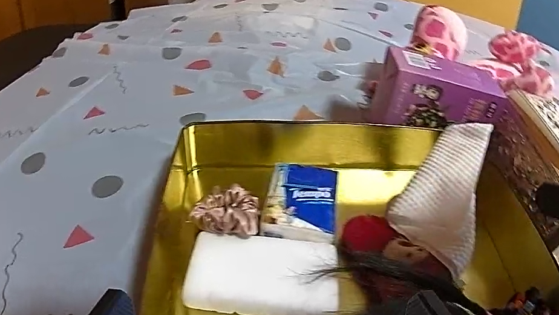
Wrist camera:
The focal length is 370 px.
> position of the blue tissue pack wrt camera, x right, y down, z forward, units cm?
(2.3, 0.9, 27.1)
